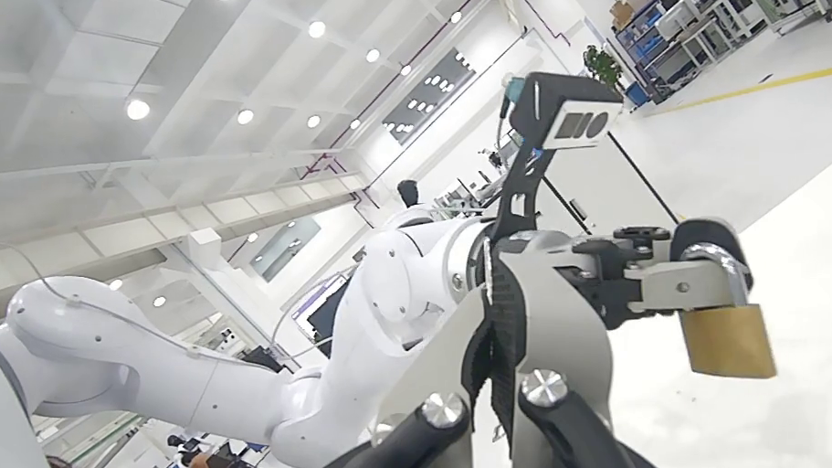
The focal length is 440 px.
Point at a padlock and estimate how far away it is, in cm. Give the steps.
Pixel: (728, 342)
Edge pixels: (682, 322), (757, 305)
Size in the image = √((757 − 682)² + (322 − 305)²) = 77 px
True size ≈ 3.7 cm
Distance = focal length × true size / size in the image = 440 × 3.7 / 77 = 21.1 cm
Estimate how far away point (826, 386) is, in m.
0.31
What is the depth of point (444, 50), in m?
6.03
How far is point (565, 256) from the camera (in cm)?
24.5
